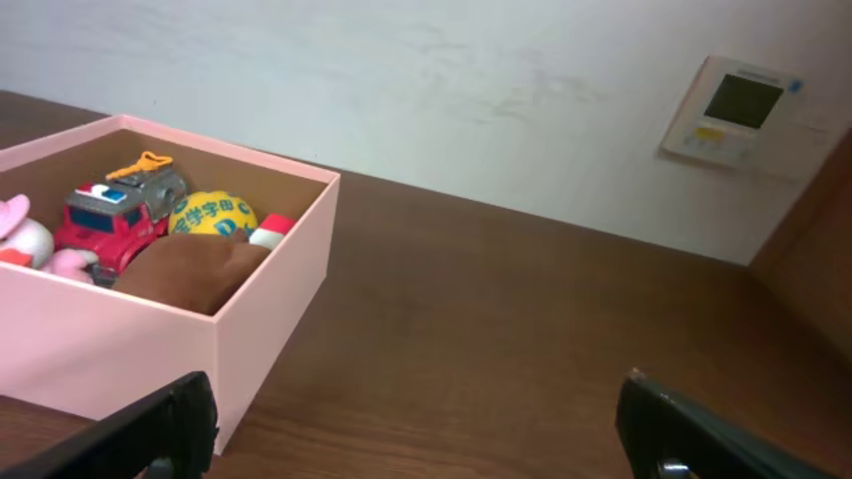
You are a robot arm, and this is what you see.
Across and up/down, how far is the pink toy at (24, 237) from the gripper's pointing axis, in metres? left by 0.218 metres / down by 0.026 metres
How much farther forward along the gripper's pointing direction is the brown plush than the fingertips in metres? 0.149 metres
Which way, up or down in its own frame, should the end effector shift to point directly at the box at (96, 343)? down
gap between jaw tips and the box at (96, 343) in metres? 0.189 metres
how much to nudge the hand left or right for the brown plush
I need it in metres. left by 0.137 metres
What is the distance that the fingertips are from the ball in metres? 0.285 metres
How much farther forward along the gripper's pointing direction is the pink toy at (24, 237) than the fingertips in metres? 0.140 metres
